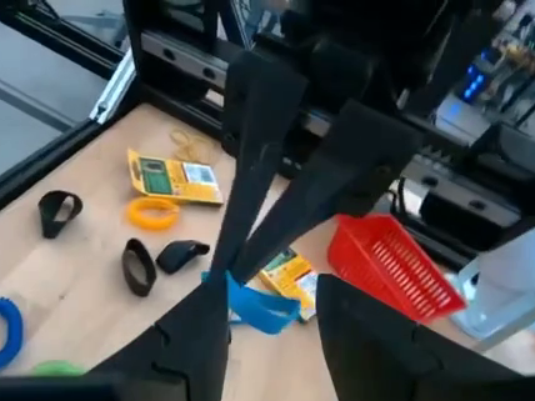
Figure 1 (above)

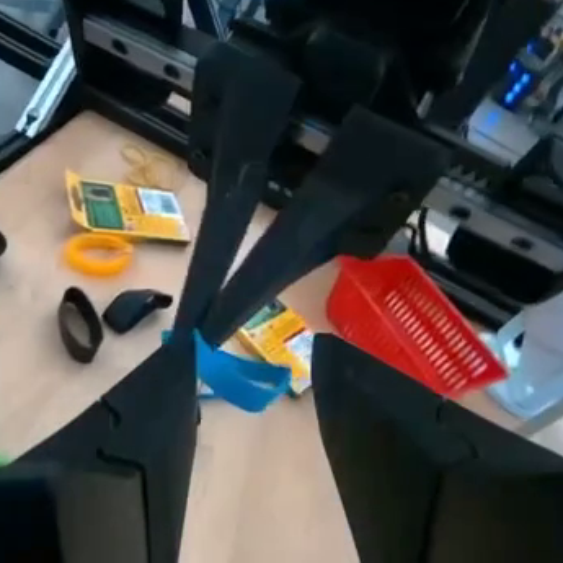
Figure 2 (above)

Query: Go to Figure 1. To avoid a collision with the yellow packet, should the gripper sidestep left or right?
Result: Right.
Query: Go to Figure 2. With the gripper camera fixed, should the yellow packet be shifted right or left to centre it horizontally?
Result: Right.
